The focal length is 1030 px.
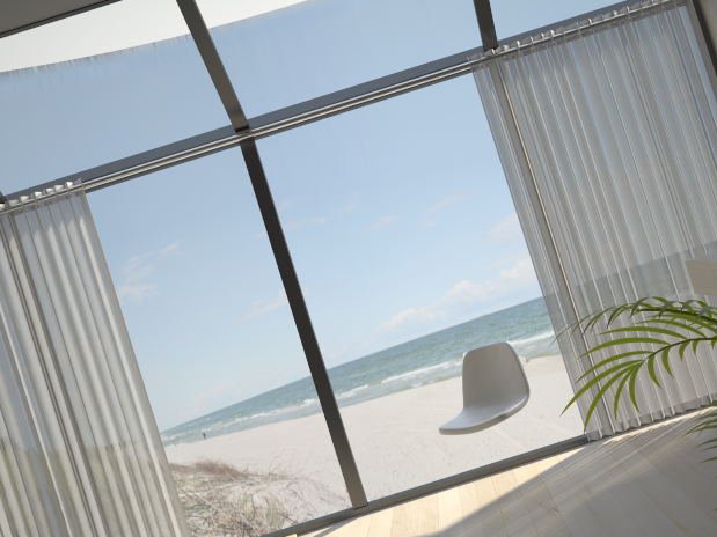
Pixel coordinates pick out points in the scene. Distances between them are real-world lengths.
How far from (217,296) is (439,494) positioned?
10514mm

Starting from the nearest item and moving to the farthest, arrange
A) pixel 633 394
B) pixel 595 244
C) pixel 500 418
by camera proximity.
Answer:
pixel 633 394 → pixel 500 418 → pixel 595 244

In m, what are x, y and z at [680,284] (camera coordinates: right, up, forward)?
(1.66, -0.08, 5.18)

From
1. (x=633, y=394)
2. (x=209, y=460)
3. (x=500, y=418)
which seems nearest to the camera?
(x=633, y=394)

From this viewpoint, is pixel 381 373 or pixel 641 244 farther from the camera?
pixel 381 373

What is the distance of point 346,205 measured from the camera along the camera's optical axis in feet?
51.5

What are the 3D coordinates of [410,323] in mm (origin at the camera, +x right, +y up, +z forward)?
(800, -837, 15637)

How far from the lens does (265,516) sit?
1535 cm

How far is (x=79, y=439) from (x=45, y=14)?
212 cm

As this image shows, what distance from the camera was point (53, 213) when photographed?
5.37 meters

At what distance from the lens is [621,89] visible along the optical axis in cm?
517

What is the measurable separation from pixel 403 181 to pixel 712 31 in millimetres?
10523

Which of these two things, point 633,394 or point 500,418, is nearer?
point 633,394

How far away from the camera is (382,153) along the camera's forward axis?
15654mm

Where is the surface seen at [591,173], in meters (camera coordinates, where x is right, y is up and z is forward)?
(1.20, 0.49, 5.20)

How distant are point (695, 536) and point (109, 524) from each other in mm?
3121

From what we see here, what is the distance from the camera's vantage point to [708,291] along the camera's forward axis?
189 inches

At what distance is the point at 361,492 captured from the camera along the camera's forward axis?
5.39 metres

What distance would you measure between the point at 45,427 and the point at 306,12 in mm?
11380

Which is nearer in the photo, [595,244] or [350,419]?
[595,244]

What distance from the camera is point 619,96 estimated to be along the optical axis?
5.20m

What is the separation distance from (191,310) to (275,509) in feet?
10.5

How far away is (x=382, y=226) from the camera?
15662mm
